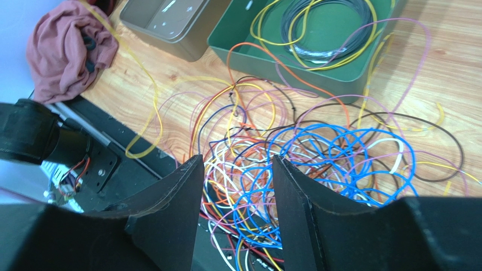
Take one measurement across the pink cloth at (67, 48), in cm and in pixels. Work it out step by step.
Physical size ≈ 20.5 cm
Edge pixels: (33, 81), (98, 20)
Size in the image = √((98 - 33)² + (81 - 20)²) = 89 px
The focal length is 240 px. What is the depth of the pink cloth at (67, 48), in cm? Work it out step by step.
Distance = focal length × physical size / size in the image = 240 × 20.5 / 89 = 55.3 cm
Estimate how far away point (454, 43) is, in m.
0.266
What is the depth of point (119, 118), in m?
0.452
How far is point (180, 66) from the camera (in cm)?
42.8
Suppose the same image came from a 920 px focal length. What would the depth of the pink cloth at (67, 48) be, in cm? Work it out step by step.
Distance = focal length × physical size / size in the image = 920 × 20.5 / 89 = 211.9 cm
